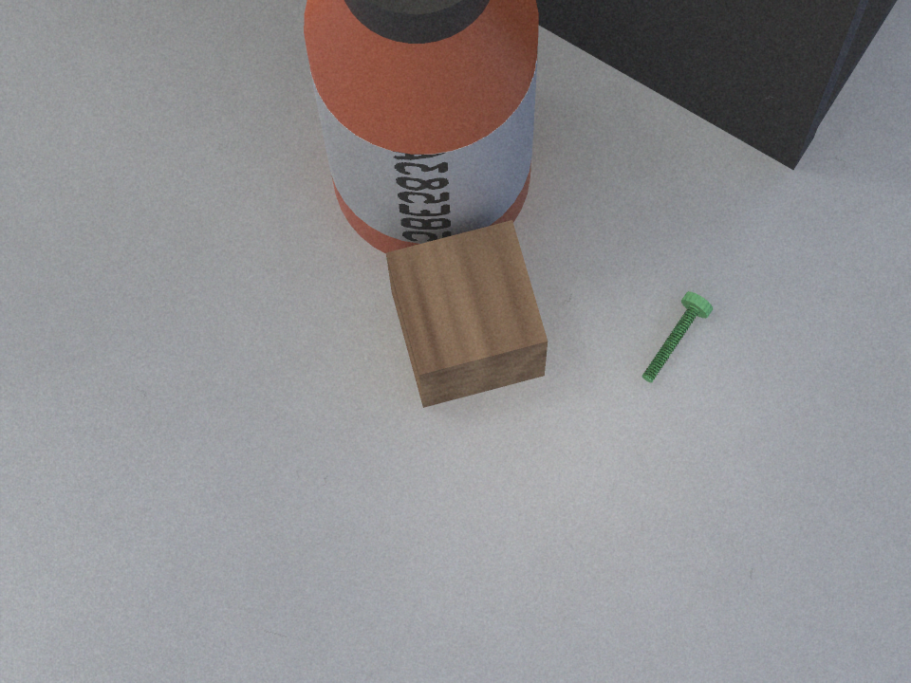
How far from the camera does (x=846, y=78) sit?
0.503m

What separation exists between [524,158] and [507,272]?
2.5 centimetres

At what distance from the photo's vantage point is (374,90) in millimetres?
411

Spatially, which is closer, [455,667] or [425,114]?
[425,114]

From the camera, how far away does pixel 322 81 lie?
1.378ft

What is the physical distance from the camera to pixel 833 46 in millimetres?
435

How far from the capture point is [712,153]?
0.504 meters

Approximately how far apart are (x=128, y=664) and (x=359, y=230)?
0.112 meters

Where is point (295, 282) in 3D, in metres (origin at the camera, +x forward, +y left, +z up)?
(0.496, 0.037, 0.014)

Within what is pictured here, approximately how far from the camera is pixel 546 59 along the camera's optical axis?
1.676ft

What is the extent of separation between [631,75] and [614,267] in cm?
4.8

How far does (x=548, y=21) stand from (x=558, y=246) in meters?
0.055

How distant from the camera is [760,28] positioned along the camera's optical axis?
1.469ft

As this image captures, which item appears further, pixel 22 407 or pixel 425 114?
pixel 22 407

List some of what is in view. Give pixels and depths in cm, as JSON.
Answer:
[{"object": "bolt", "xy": [693, 311], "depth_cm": 48.8}]

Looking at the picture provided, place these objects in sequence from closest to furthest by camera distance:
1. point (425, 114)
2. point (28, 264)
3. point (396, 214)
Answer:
point (425, 114), point (396, 214), point (28, 264)

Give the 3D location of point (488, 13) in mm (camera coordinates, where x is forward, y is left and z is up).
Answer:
(403, -6, 62)

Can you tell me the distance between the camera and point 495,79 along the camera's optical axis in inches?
16.29
